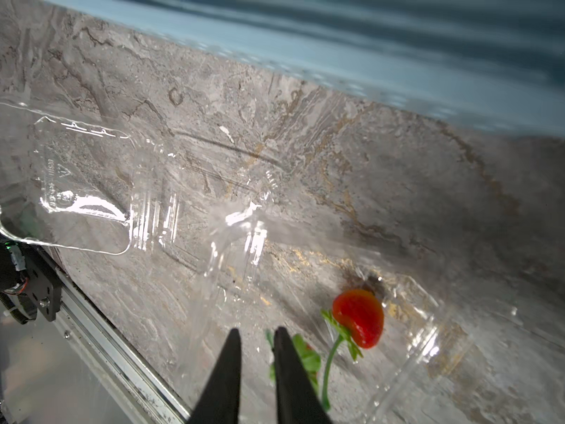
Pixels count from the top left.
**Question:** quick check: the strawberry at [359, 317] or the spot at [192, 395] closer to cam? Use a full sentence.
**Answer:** Comparing the strawberry at [359, 317] with the spot at [192, 395], the nearer to the camera is the strawberry at [359, 317].

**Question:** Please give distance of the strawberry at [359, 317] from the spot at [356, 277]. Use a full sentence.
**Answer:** From the strawberry at [359, 317] to the spot at [356, 277] it is 2.4 cm.

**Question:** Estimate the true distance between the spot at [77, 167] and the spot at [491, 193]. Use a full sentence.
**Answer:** In the real scene, the spot at [77, 167] and the spot at [491, 193] are separated by 32.6 cm, point to point.

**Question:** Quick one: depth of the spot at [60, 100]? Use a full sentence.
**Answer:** The spot at [60, 100] is at a depth of 21.9 cm.

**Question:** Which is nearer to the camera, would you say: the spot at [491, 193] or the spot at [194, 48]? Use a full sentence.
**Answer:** The spot at [491, 193] and the spot at [194, 48] differ in depth, and the closer of them is the spot at [491, 193].

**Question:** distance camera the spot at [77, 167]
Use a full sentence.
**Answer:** The spot at [77, 167] appears at a camera distance of 22.7 cm.

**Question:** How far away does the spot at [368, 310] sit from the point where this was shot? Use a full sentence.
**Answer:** The spot at [368, 310] sits 12.4 cm from the camera.

